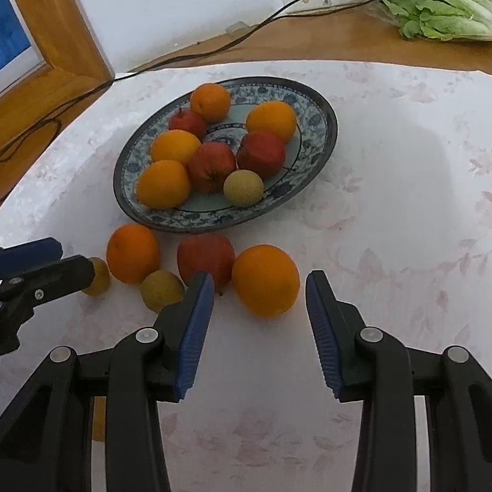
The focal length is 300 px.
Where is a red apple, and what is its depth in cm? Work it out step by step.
Pixel: (205, 258)
Endpoints: (176, 254), (232, 265)
Size in pixels = sqrt((232 - 176)**2 + (265 - 254)**2) = 57 px
Real size ~ 2.9 cm
Distance from the camera = focal length * real size / size in pixels = 300 * 2.9 / 57 = 15.3 cm
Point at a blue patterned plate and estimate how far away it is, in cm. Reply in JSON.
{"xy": [319, 139], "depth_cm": 20.2}
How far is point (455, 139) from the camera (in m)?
0.189
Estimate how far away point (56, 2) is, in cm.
30.8
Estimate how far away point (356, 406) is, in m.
0.105
